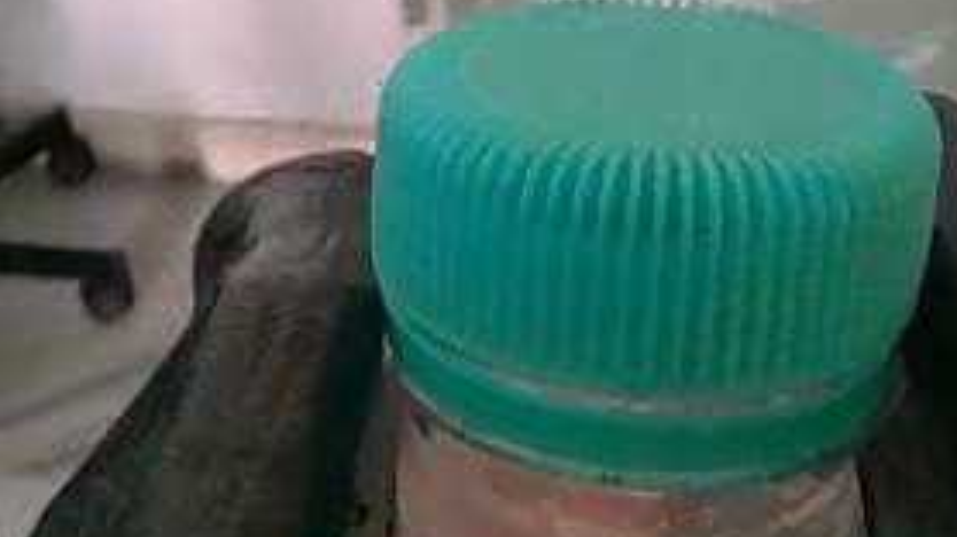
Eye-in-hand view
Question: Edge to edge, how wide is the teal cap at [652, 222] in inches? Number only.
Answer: 1.1

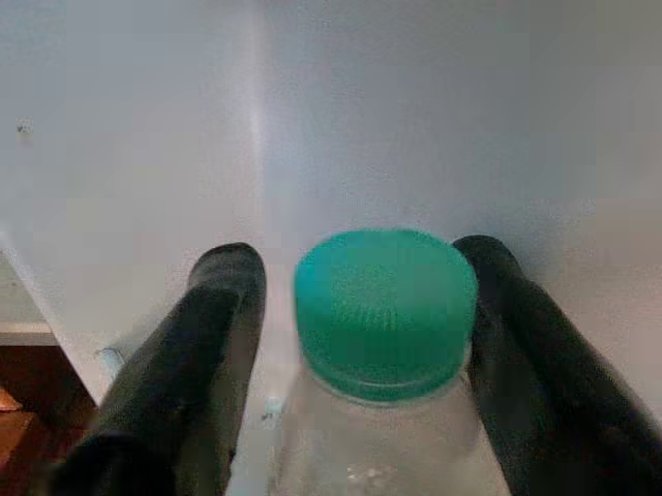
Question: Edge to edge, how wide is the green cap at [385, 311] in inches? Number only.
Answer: 1.2

